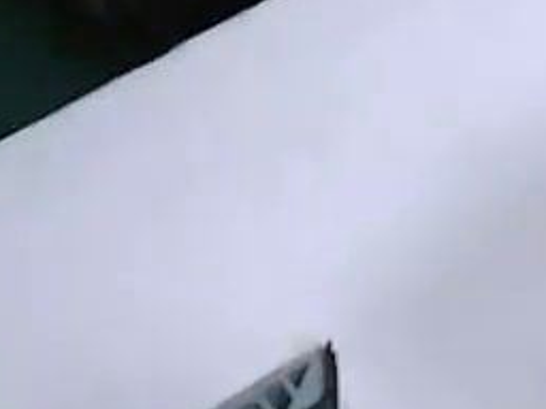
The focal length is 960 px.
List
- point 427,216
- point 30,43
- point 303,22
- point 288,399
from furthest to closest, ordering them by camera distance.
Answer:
point 30,43, point 303,22, point 427,216, point 288,399

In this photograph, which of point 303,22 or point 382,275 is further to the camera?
point 303,22

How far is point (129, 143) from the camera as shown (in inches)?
18.97

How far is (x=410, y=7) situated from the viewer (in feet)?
1.419

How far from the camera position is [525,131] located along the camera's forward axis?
38.4 cm

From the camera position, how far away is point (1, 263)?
1.620 feet

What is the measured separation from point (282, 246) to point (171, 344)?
0.213 feet

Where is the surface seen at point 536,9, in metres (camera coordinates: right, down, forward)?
(0.112, -0.084, 0.401)

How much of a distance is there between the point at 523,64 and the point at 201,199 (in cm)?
15.8

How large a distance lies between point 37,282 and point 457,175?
0.695ft

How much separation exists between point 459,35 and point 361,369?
0.496ft

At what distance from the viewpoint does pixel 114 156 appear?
484 mm

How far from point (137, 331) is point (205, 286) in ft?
0.124

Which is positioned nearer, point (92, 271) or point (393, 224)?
point (393, 224)

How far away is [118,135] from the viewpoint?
1.599ft

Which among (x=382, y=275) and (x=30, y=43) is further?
(x=30, y=43)

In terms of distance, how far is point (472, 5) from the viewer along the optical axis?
41.7 centimetres

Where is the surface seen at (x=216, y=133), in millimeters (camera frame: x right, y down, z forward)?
(-26, -34, 459)

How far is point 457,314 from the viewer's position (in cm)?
37.1

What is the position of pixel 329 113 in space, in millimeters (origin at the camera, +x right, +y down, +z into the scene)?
(25, -41, 433)

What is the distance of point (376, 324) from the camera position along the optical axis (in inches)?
15.21

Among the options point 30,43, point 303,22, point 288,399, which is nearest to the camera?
point 288,399

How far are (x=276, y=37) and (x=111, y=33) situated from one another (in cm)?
74.5
